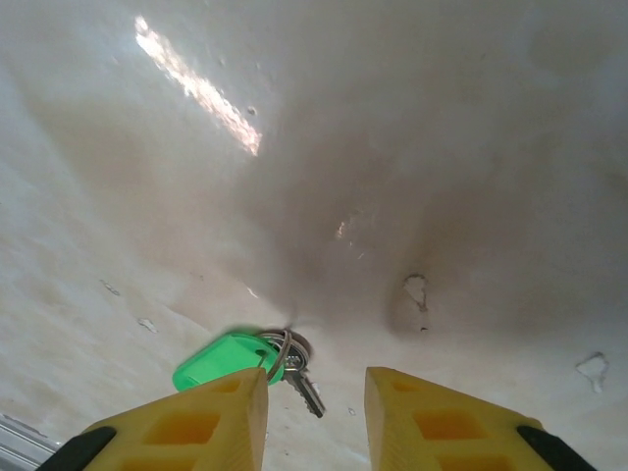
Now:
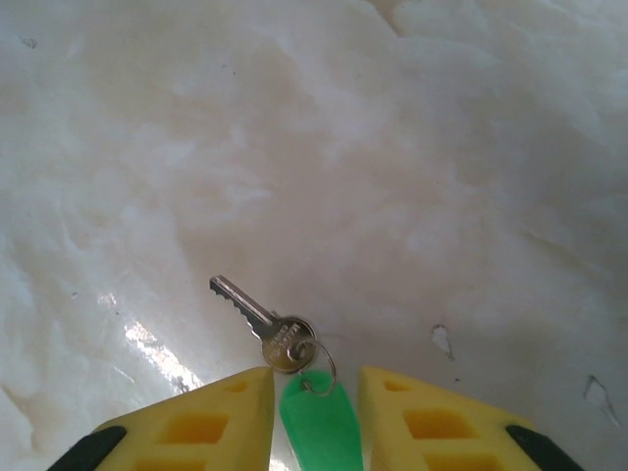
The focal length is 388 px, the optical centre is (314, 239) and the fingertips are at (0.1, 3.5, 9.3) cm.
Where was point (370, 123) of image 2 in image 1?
out of view
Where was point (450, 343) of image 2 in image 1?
[426, 295]
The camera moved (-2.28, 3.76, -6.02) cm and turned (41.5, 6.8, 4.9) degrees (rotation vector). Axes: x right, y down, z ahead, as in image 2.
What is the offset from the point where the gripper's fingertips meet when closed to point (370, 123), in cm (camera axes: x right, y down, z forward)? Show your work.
Same point in image 1: out of view, so can't triangulate
Estimated depth ≈ 13.2 cm
Right of the camera = (x − centre x) × depth / focal length = (370 − 314) × 13.2 / 388 = 1.9 cm
Down from the camera = (y − centre y) × depth / focal length = (123 − 239) × 13.2 / 388 = -3.9 cm
Offset = (right, down, depth) − fingertips = (1.9, -3.9, 13.2) − (0.1, 3.5, 9.3) = (1.8, -7.4, 3.9) cm
Between the fingers? no
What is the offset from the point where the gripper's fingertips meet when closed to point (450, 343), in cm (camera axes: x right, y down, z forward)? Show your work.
Same point in image 1: (426, 295)
Lens distortion: small
With the camera's turn undone = (426, 295) rotated by (-41.5, -6.8, -4.9) degrees = (441, 669)
Disparity in y = 669 − 343 = 326 px
Pixels from centre = 669 − 239 = 430 px
Depth = (focal length × move down − pixels from centre × move ahead) / disparity = (388 × 3.76 − 430 × (-6.02)) / 326 = (1458.88 − (-2588.6)) / 326 = 4047.48 / 326 = 12.4 cm
Right of the camera = (x − centre x) × depth / focal length = (450 − 314) × 12.4 / 388 = 4.3 cm
Down from the camera = (y − centre y) × depth / focal length = (343 − 239) × 12.4 / 388 = 3.3 cm
Offset = (right, down, depth) − fingertips = (4.3, 3.3, 12.4) − (0.1, 3.5, 9.3) = (4.2, -0.2, 3.1) cm
Between the fingers? no
